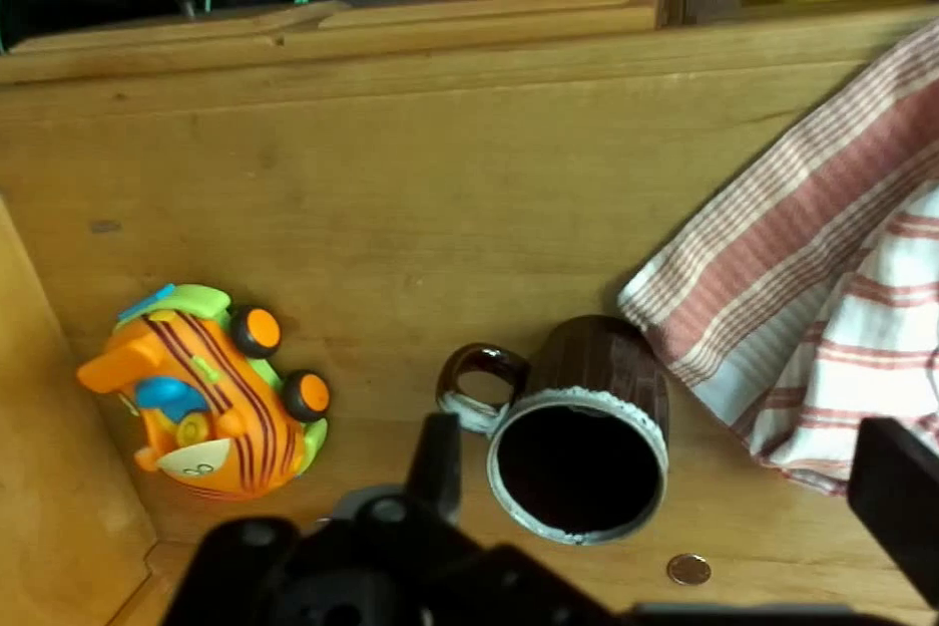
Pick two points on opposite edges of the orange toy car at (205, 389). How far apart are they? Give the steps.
Physical span ≈ 11.7 cm
Edge pixels: (136, 304), (283, 486)
Span in pixels = √((283 − 136)² + (486 − 304)²) = 234 px
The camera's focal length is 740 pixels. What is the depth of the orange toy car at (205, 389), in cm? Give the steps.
Depth = focal length × physical span / span in pixels = 740 × 11.7 / 234 = 37.0 cm
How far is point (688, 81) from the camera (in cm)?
29.5
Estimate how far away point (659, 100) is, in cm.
30.1
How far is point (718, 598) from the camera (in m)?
0.435
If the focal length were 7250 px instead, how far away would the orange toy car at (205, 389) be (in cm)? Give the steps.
Depth = focal length × physical span / span in pixels = 7250 × 11.7 / 234 = 362.5 cm
